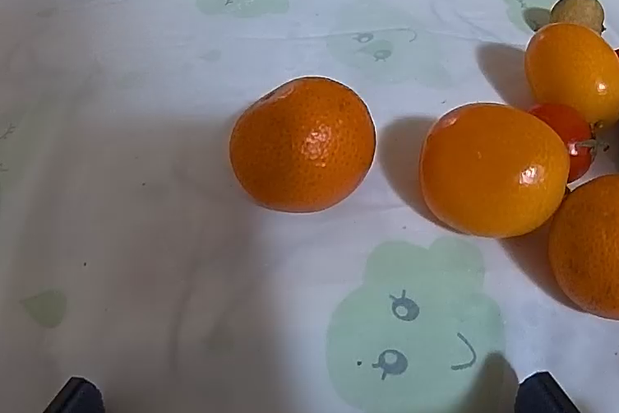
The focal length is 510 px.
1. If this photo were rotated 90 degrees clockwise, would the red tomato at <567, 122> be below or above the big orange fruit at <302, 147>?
below
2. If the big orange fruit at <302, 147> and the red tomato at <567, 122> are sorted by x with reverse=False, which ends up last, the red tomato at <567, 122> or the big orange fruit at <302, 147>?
the red tomato
